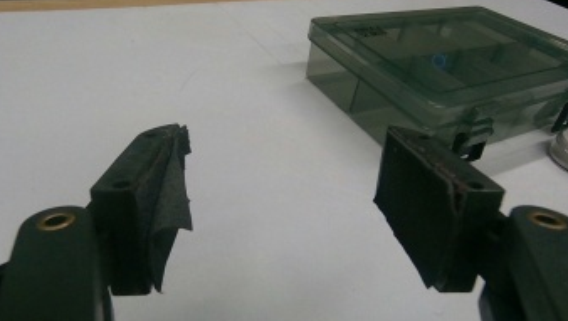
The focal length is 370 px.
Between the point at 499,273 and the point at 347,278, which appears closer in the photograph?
the point at 499,273

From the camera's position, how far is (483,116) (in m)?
0.227

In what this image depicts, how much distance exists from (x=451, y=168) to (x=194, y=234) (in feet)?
0.402

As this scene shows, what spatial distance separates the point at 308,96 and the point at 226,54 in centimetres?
9.0

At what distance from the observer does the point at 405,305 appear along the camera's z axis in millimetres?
159

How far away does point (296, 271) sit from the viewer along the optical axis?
0.164m

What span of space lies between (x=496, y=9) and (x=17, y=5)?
620mm

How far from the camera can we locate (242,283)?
0.508 ft

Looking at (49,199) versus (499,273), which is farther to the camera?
(49,199)

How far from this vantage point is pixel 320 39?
0.275 m

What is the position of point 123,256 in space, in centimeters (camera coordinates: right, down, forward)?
(-3.5, 2.1, 7.6)

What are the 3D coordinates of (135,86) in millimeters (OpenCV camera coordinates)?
(-109, -54, 263)

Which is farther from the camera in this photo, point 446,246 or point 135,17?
point 135,17

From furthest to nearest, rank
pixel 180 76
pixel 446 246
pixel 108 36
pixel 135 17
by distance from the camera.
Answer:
1. pixel 135 17
2. pixel 108 36
3. pixel 180 76
4. pixel 446 246

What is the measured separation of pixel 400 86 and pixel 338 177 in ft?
0.212

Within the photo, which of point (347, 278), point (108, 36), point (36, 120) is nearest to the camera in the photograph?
point (347, 278)

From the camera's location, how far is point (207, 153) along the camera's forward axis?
0.715ft

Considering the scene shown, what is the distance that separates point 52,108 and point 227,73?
5.12 inches

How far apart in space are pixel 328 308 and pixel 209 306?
50 millimetres

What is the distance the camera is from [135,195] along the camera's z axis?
0.239 ft

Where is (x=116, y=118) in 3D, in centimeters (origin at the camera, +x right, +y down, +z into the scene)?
(-10.8, -2.7, 23.1)

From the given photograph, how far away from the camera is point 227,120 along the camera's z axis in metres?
0.247

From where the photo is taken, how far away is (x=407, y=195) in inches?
3.80
